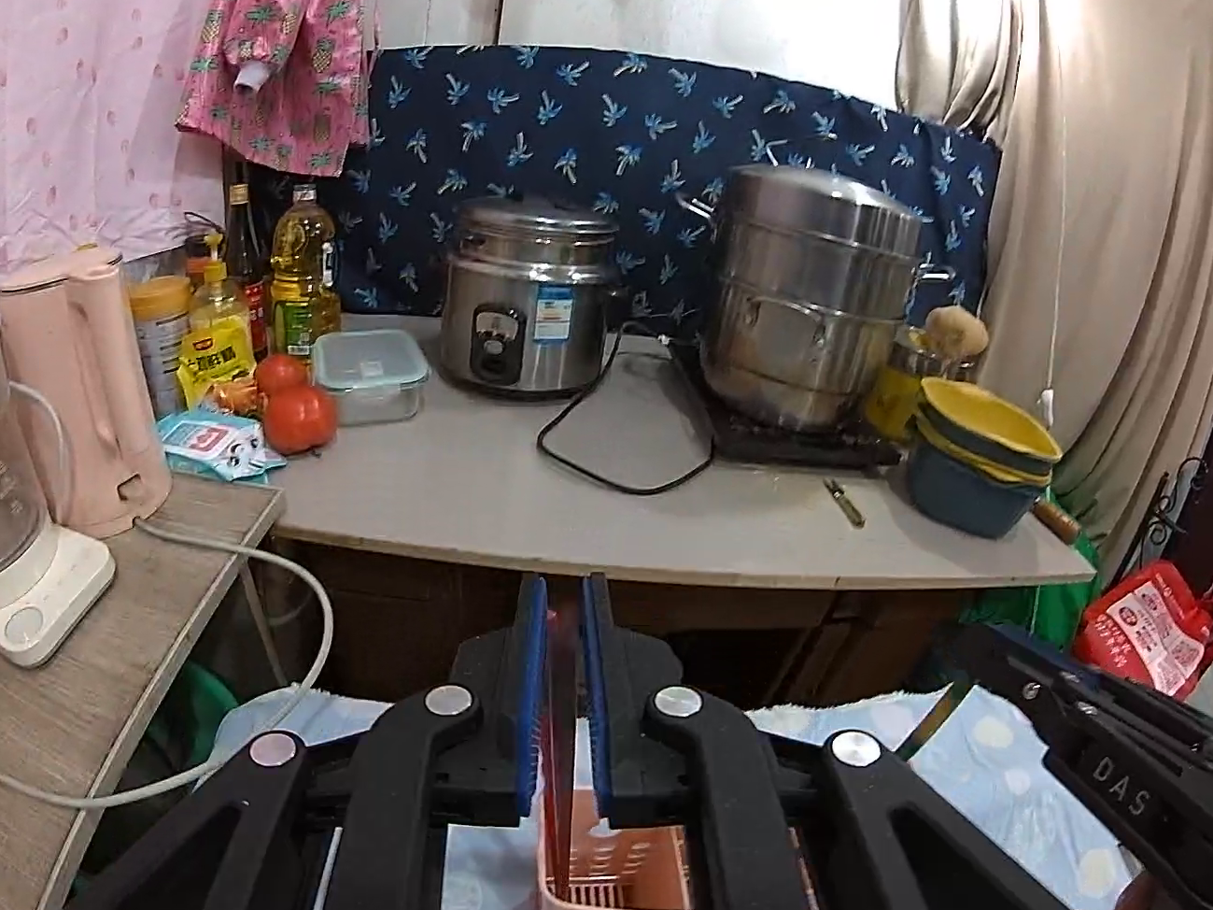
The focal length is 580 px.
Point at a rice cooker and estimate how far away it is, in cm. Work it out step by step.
Position in the image: (526, 301)
Edge pixels: (513, 397), (539, 203)
Size in the image = sqrt((539 - 513)^2 + (397 - 203)^2) = 196 px
Actual size ≈ 26.4 cm
Distance = focal length * actual size / size in the image = 580 * 26.4 / 196 = 78.1 cm
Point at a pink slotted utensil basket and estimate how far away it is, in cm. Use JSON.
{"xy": [619, 894], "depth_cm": 28.3}
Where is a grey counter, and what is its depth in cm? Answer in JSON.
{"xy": [656, 506], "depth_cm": 61.8}
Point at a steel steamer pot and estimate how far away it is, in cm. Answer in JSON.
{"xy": [815, 301], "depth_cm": 62.5}
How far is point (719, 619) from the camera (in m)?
0.71
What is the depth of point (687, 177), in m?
0.90
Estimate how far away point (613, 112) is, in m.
0.85
